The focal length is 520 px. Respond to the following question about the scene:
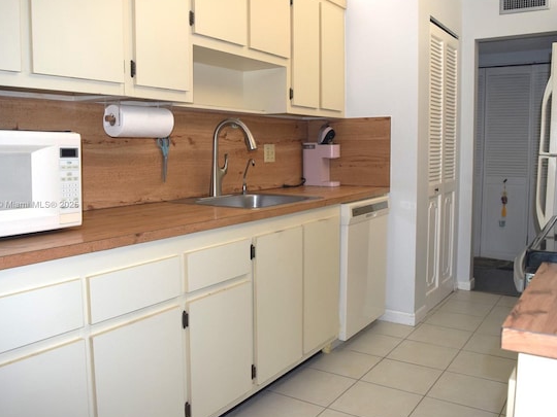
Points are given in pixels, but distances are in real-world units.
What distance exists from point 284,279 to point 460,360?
1171 mm

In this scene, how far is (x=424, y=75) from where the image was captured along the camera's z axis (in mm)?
3332

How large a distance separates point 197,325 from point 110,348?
1.24ft

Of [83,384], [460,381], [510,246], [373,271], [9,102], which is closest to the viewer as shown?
[83,384]

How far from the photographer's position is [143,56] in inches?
77.0

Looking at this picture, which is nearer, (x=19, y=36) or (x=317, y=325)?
(x=19, y=36)

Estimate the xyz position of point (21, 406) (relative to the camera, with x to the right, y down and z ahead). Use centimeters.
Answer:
(-66, 51, 133)

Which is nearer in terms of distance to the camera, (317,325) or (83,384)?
(83,384)

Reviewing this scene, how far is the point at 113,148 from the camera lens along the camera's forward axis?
2.26 m

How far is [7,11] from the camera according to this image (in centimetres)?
152

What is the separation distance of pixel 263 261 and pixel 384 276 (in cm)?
138

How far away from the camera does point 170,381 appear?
1777 millimetres

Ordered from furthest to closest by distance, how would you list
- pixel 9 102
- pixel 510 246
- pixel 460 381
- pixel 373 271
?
pixel 510 246 > pixel 373 271 > pixel 460 381 > pixel 9 102

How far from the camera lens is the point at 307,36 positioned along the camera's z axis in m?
3.03

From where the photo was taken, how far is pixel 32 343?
4.42 feet

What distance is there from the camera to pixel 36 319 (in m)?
1.35

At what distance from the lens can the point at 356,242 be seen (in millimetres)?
2964

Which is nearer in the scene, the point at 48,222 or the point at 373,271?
the point at 48,222

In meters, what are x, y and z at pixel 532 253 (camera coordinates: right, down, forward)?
(0.66, 0.12, 1.34)

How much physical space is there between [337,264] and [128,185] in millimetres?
1189

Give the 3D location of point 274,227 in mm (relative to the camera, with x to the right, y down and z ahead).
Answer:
(-16, 82, 2278)

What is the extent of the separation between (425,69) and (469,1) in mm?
1128

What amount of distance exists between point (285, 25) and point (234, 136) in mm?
674
